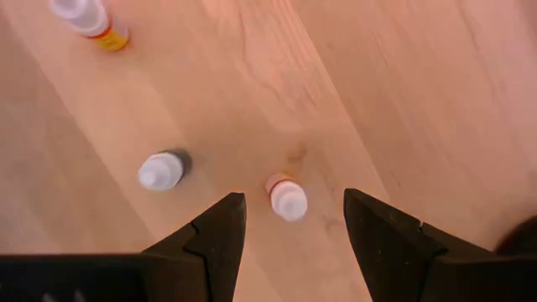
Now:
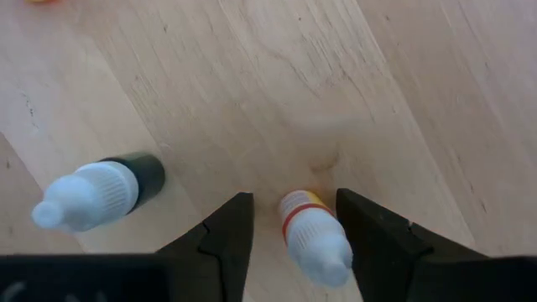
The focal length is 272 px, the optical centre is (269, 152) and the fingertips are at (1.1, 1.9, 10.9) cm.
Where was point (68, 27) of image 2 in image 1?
[130, 65]
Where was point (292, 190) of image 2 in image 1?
[274, 172]
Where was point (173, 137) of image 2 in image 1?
[197, 137]
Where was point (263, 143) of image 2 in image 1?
[256, 141]
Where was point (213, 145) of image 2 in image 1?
[223, 142]
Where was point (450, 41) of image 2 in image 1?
[378, 79]
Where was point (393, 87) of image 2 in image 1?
[341, 109]
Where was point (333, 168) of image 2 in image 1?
[303, 158]
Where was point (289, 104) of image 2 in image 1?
[273, 116]
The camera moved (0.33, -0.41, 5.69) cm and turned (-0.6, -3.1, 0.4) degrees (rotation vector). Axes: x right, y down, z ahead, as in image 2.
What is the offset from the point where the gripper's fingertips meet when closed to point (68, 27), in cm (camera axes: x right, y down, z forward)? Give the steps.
Match in image 1: (130, 65)
Lens distortion: small
With the camera's turn undone = (130, 65) rotated by (0.6, 3.1, -0.4) degrees = (147, 65)
Shift in x = 147 − 68 = 79 px
Pixels from centre = 147 − 269 = -122 px
Depth = (focal length × move right − pixels from centre × move ahead) / shift = (272 × 0.33 − (-122) × 5.69) / 79 = (89.76 − (-694.18)) / 79 = 783.94 / 79 = 9.9 cm
Right of the camera = (x − centre x) × depth / focal length = (68 − 269) × 9.9 / 272 = -7.3 cm
Down from the camera = (y − centre y) × depth / focal length = (27 − 152) × 9.9 / 272 = -4.5 cm
From the fingertips = (right, down, depth) − fingertips = (-7.3, -4.5, 9.9) − (1.1, 1.9, 10.9) = (-8.4, -6.4, -1.0) cm
Is that point where the fingertips would close? no
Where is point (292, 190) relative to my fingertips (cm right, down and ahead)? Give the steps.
Match in image 1: (274, 172)
Lens distortion: small
With the camera's turn undone = (274, 172) rotated by (0.6, 3.1, -0.4) degrees = (289, 169)
Shift in y = 169 − 190 = -21 px
Pixels from centre = 169 − 152 = 17 px
Depth = (focal length × move down − pixels from centre × move ahead) / shift = (272 × (-0.41) − 17 × 5.69) / (-21) = (-111.52 − 96.73) / (-21) = -208.25 / (-21) = 9.9 cm
Right of the camera = (x − centre x) × depth / focal length = (292 − 269) × 9.9 / 272 = 0.8 cm
Down from the camera = (y − centre y) × depth / focal length = (190 − 152) × 9.9 / 272 = 1.4 cm
From the fingertips = (right, down, depth) − fingertips = (0.8, 1.4, 9.9) − (1.1, 1.9, 10.9) = (-0.3, -0.5, -1.0) cm
Is that point where the fingertips would close? yes
